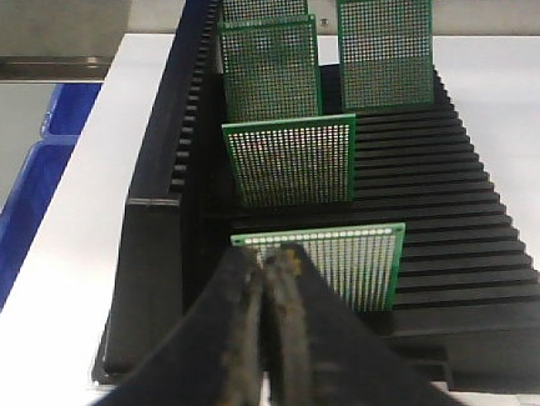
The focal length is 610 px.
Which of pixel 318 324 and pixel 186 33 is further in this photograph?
pixel 186 33

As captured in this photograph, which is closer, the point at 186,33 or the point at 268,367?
the point at 268,367

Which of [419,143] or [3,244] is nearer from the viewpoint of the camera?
[419,143]

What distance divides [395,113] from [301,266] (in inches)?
11.93

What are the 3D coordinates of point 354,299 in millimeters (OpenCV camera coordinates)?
(36, 40, 263)

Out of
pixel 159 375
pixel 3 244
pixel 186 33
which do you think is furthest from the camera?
pixel 3 244

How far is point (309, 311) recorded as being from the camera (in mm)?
93

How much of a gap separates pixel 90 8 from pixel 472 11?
0.35 metres

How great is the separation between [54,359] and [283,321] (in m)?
0.22

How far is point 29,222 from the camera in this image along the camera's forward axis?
0.93 meters

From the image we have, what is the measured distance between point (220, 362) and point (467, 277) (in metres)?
0.23

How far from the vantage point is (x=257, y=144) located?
28.2 centimetres

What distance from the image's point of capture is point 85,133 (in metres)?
0.43

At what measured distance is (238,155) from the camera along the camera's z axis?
28.9 cm

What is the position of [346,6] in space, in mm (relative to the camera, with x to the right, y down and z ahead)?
(48, -124, 380)

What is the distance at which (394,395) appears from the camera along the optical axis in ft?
0.23

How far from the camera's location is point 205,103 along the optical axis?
0.996 ft

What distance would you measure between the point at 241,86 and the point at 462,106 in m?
0.19

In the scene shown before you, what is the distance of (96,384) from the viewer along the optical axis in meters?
0.27

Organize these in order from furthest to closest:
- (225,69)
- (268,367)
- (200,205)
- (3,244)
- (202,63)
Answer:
1. (3,244)
2. (225,69)
3. (202,63)
4. (200,205)
5. (268,367)

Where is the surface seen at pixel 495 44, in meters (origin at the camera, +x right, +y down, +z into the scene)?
(0.207, -0.145, 0.556)

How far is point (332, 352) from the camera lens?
3.16 inches

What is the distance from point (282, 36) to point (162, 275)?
7.22 inches
